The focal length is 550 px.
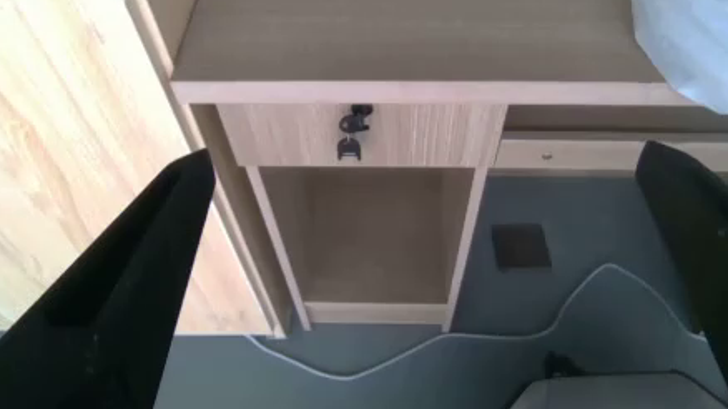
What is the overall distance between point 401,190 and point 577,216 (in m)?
0.407

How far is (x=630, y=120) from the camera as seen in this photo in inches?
22.78

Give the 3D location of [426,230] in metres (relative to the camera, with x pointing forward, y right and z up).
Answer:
(1.055, 0.118, -0.051)

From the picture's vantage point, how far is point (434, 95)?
50.0 centimetres

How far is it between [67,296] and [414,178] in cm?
105.6

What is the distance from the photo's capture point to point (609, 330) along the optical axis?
1060 mm

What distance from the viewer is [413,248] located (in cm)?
103.2

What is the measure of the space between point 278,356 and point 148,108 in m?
0.656

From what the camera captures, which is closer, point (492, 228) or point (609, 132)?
point (609, 132)

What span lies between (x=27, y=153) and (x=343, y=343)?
66.3cm

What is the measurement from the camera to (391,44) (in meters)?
0.519

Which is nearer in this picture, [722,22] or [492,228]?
[722,22]

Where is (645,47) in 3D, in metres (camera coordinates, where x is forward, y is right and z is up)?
(0.503, 0.263, 0.147)

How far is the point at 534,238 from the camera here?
115.4cm

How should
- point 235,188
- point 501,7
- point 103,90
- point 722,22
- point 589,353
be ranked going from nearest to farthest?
point 722,22 < point 103,90 < point 501,7 < point 235,188 < point 589,353

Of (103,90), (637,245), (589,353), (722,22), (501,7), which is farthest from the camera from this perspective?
(637,245)

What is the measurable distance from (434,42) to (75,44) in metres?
0.318

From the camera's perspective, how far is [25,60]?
1.550ft

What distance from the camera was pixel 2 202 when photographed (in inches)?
25.40

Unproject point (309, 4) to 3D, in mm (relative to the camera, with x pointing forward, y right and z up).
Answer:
(555, -57, 205)

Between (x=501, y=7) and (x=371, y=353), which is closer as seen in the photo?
(x=501, y=7)

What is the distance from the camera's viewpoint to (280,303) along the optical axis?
954mm

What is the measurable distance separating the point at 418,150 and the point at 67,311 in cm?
52.0
